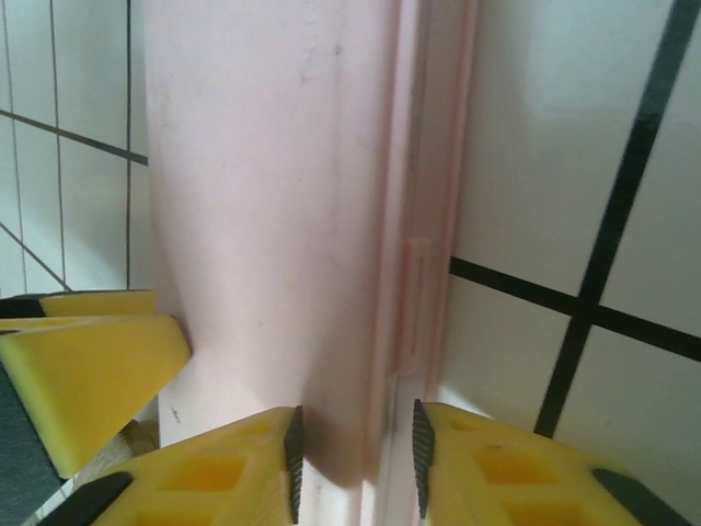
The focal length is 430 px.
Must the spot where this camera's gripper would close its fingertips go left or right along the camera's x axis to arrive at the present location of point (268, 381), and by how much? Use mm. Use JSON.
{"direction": "left", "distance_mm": 22}

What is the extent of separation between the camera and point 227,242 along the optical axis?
0.107m

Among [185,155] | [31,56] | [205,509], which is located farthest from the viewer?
[31,56]

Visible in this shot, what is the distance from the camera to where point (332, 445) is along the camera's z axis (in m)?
0.095

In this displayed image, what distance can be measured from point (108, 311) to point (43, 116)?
0.196 metres

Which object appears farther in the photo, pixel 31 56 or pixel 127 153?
pixel 31 56

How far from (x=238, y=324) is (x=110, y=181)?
0.156 meters

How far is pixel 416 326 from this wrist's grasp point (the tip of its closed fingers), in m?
0.025

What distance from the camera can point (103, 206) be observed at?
22.8 cm

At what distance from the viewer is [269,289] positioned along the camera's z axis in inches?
3.92

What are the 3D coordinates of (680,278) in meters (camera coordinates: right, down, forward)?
(0.055, 0.002, 0.072)

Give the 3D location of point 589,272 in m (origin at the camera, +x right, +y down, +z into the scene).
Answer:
(0.045, 0.001, 0.081)

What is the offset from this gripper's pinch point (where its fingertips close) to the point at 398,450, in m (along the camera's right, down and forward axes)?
(0.009, 0.008, 0.006)

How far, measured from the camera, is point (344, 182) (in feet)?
0.269

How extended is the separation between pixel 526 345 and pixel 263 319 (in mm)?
59

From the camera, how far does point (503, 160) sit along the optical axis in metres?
0.089

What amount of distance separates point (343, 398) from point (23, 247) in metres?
0.372

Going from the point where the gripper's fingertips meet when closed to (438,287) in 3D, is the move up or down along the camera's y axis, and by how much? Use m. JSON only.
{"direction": "up", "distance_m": 0.030}

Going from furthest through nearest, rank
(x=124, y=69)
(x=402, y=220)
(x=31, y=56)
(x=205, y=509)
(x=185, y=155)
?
(x=31, y=56) > (x=124, y=69) > (x=185, y=155) > (x=402, y=220) > (x=205, y=509)

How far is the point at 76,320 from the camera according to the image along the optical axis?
112 mm

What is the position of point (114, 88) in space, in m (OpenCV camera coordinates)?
(-0.111, -0.085, 0.202)

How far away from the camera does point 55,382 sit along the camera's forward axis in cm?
9.5

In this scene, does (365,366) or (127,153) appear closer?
(365,366)

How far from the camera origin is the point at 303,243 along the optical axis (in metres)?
0.091

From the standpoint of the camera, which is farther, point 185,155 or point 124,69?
point 124,69

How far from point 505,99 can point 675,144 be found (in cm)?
3.1

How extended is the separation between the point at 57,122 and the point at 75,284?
100 mm
